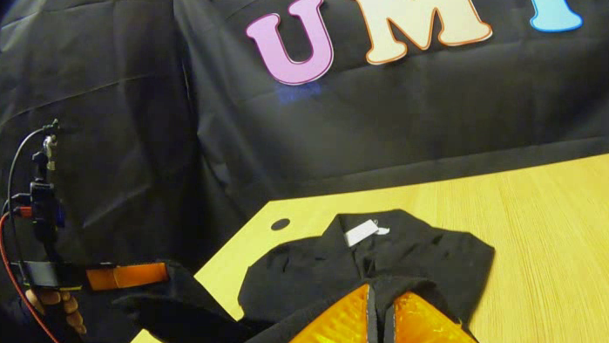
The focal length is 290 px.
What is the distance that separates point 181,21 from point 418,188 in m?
1.057

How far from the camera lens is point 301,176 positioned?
98.1 cm

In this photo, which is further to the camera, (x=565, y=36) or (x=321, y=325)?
(x=565, y=36)

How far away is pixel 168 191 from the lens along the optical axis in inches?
37.55

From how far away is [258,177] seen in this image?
1.058 m

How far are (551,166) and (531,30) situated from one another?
41.3cm

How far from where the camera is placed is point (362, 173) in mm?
882

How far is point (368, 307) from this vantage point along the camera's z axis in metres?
0.109

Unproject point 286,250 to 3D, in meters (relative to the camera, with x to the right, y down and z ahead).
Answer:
(-0.039, 0.166, 0.529)

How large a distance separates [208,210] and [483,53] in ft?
3.561

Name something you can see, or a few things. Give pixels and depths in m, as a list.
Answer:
- table (605, 267): 0.193 m
- garment (395, 254): 0.406 m

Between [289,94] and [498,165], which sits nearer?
[498,165]

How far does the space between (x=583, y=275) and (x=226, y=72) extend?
109.0 centimetres

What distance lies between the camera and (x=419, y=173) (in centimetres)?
80.1

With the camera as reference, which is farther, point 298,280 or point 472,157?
point 472,157

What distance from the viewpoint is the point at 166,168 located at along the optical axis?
950mm

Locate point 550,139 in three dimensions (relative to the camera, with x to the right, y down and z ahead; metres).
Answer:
(0.665, -0.120, 0.577)

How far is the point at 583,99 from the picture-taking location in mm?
481
